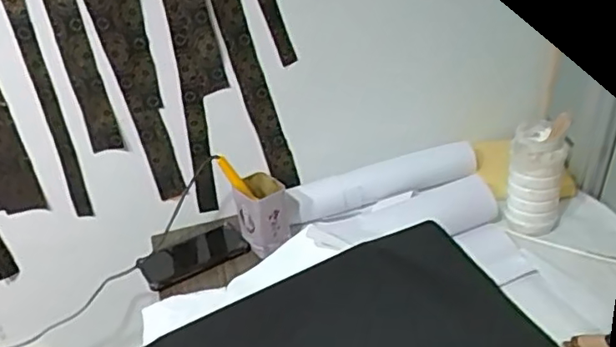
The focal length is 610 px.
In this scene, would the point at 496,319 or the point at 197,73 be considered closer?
the point at 496,319

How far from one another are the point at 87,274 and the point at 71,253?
45 millimetres

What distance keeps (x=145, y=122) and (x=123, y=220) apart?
178mm

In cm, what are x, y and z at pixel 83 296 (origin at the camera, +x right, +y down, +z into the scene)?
(-38.6, 21.2, 105.3)

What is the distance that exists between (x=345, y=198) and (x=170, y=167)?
0.29 metres

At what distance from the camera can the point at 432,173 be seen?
1018 mm

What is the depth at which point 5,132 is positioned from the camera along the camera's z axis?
35.80 inches

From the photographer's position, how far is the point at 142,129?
961 millimetres

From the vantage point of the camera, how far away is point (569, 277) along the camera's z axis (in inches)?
34.13

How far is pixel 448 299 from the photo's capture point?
37.5cm

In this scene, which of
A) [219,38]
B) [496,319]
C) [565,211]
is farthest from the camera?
[565,211]

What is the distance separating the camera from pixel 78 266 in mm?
1030

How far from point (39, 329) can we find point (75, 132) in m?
0.38

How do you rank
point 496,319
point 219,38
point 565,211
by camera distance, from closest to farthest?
point 496,319 → point 219,38 → point 565,211

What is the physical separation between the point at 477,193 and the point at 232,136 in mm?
405

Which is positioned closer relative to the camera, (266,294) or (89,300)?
(266,294)

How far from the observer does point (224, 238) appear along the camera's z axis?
1.04 metres

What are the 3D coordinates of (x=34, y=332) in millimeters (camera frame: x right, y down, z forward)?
(-478, 278, 1068)

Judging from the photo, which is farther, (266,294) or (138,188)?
(138,188)

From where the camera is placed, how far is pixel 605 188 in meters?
0.94

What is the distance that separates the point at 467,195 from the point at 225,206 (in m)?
0.40

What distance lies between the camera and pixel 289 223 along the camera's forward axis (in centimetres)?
100.1

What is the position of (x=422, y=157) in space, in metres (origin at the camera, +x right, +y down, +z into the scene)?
(0.192, -0.027, 1.024)
